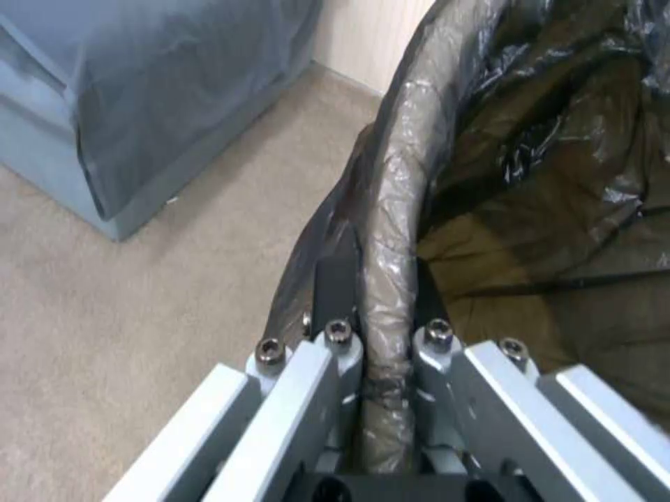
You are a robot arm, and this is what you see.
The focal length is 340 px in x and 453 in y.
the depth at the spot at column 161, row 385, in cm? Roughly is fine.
50 cm
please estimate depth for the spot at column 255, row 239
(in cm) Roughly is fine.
68 cm
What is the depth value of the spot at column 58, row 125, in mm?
471 mm
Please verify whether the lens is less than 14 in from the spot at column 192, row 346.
No
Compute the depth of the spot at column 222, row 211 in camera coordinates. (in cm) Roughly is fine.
71 cm
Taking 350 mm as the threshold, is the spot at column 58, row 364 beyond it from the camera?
Yes
